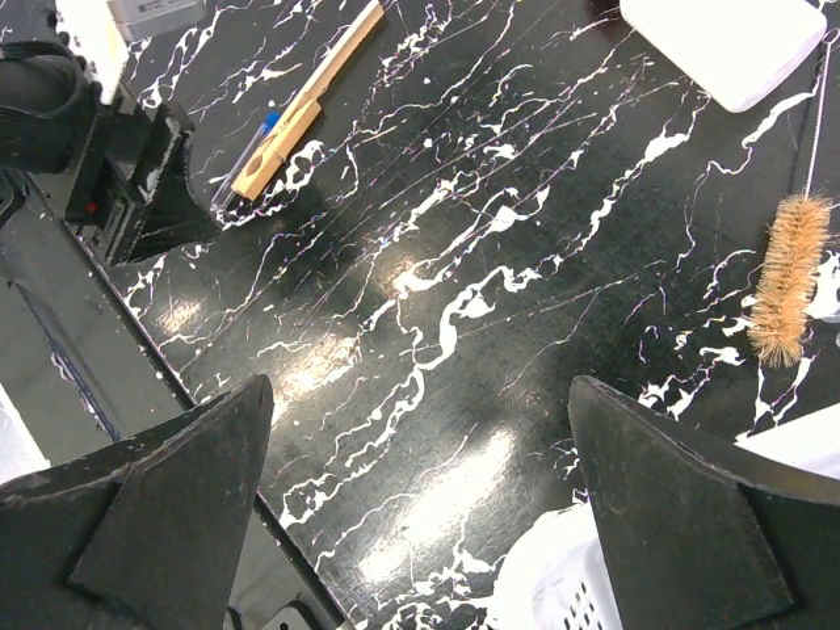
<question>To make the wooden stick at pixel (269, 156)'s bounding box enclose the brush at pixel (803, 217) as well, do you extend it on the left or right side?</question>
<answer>right</answer>
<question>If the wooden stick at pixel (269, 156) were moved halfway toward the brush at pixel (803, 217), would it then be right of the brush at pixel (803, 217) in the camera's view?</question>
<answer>no</answer>
